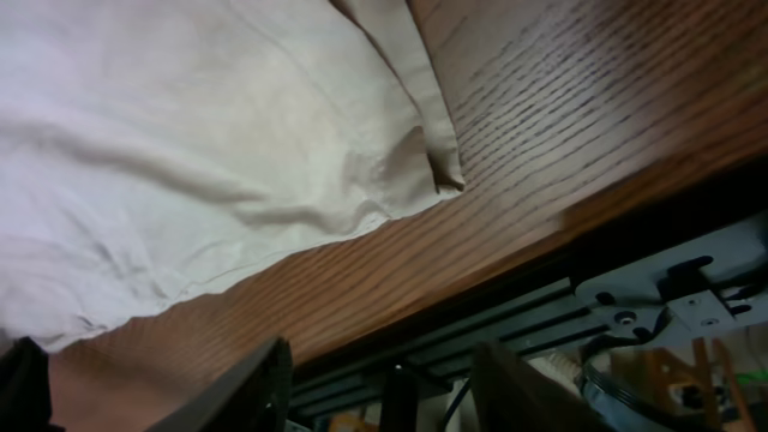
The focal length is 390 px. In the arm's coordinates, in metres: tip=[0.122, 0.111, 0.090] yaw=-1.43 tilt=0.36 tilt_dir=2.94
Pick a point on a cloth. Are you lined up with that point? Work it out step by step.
Cloth: pixel (228, 130)
Spot straight below the gripper: (411, 135)
Error right in the image ≈ -0.084 m
Error up in the image ≈ -0.005 m
Image right, in the arm's axes = (cos(yaw), sin(yaw)) = (cos(-1.43), sin(-1.43)) = (0.140, -0.990)
Image up, in the arm's axes = (-sin(yaw), cos(yaw)) = (0.990, 0.140)
Move = error right × image right + error up × image up = -0.084 × (0.140, -0.990) + (-0.005) × (0.990, 0.140) = (-0.017, 0.082) m
Target = tip + move = (0.122, 0.111) + (-0.017, 0.082) = (0.105, 0.193) m
Distance to move = √((-0.017)² + 0.082²) = 0.084 m
Lined up (within 0.02 m)? 0.084 ≥ 0.02, so no
